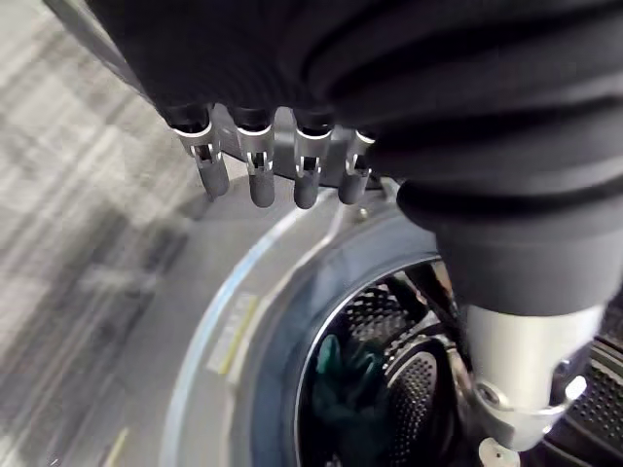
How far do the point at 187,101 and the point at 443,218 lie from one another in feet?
0.254

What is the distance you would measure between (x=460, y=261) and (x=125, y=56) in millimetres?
105

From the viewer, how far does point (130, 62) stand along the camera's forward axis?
0.243 feet

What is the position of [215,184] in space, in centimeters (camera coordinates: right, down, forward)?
(-6.0, -3.5, 17.2)

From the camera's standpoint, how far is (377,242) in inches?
11.88

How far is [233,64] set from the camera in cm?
6.8

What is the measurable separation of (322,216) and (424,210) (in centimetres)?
22.1

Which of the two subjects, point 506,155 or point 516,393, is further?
point 516,393

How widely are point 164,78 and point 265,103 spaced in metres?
0.026

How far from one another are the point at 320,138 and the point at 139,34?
0.081 metres

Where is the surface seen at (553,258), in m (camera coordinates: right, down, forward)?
(0.059, 0.003, 0.073)

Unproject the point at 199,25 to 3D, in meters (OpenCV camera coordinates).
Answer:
(-0.026, -0.047, 0.062)

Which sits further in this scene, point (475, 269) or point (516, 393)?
point (516, 393)

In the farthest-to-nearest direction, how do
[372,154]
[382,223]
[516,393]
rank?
[382,223] → [516,393] → [372,154]

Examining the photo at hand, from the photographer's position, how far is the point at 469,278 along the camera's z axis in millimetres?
91

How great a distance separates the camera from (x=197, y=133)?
0.411 ft

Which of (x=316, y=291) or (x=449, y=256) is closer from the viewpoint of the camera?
(x=449, y=256)

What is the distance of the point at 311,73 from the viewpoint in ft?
0.199

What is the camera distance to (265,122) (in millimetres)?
121

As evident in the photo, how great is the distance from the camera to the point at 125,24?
0.207 feet

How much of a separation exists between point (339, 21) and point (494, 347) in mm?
116

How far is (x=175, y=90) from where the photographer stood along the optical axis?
80 mm

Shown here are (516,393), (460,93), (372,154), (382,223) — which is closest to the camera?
(460,93)
